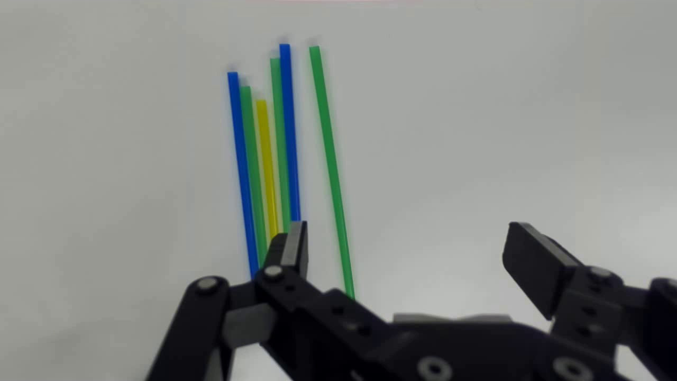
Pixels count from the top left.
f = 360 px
Where along the depth axis is the yellow straw at (266, 154), counting from the camera (mm)? -> 299 millimeters
Estimate the camera's range to pixel (634, 138). I need it in mm. -> 300 millimeters
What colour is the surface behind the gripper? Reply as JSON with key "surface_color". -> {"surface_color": "light grey"}
What is the depth value of pixel (110, 76) (mm)? -> 282 millimeters
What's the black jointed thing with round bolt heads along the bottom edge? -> the robot's gripper
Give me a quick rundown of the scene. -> A black gripper with two open jaws is over a plain, pale surface. Several thin coloured sticks, in blue, green and yellow, lie roughly parallel near the left jaw. The right side of the surface is empty apart from the other jaw.
Q: distance between the yellow straw at (266, 154) and pixel (160, 91) (mm)? -> 95 millimeters
